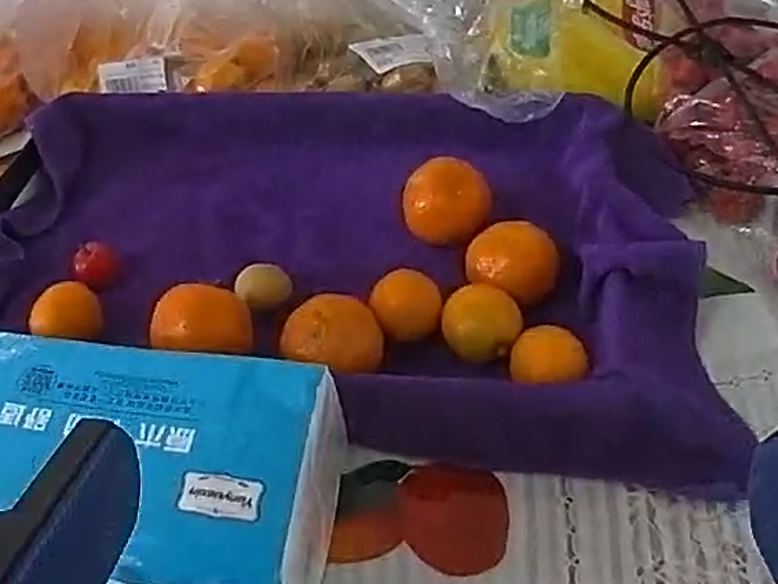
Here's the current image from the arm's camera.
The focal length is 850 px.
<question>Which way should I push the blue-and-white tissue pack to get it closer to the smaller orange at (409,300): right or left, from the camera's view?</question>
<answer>right</answer>
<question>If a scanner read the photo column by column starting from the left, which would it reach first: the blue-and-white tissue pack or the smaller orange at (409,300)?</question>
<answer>the blue-and-white tissue pack</answer>
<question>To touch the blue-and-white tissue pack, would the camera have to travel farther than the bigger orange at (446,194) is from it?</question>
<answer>no</answer>
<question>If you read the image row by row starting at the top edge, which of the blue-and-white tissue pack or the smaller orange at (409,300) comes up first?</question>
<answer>the smaller orange</answer>
